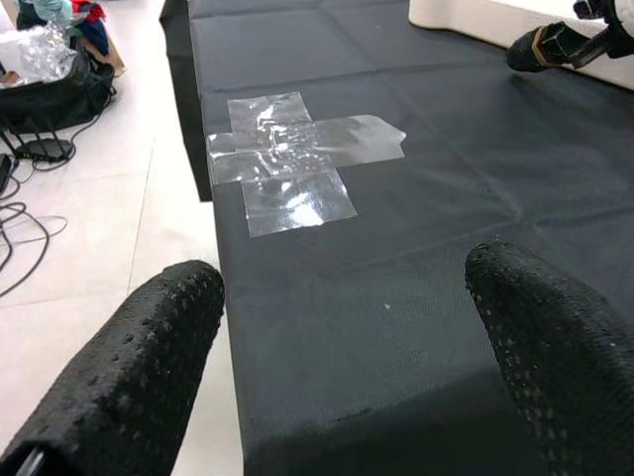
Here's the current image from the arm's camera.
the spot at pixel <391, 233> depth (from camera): 0.21 meters
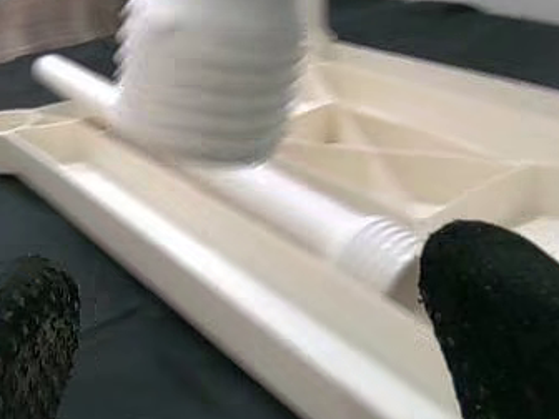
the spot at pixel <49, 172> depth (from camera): 0.47 meters
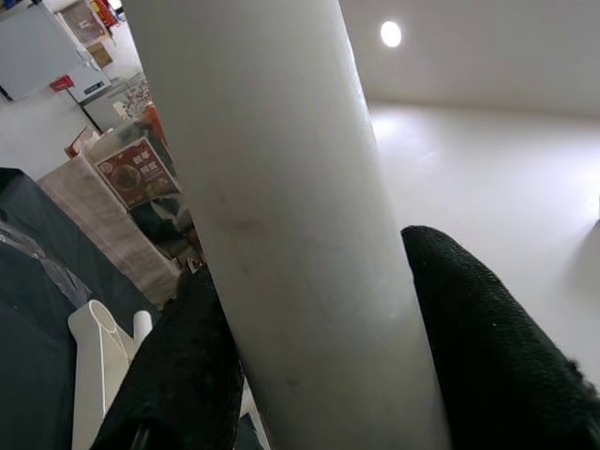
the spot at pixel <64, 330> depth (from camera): 0.49 meters
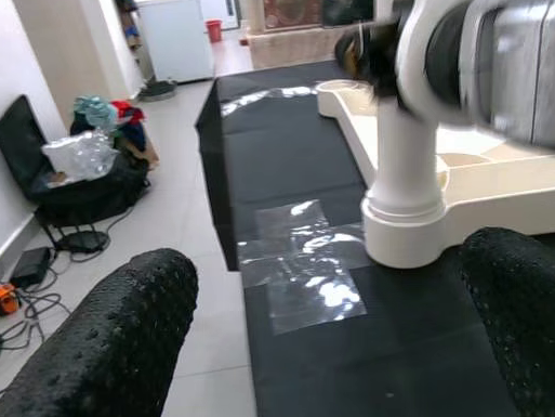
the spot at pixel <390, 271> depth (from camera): 0.31 meters
